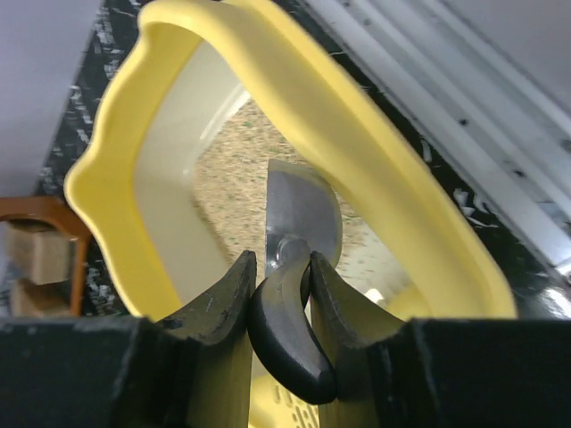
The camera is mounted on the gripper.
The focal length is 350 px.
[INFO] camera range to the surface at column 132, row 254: 13.4 inches
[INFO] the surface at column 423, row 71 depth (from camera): 12.0 inches
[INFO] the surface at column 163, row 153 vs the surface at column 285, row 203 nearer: the surface at column 285, row 203
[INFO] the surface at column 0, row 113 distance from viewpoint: 23.5 inches
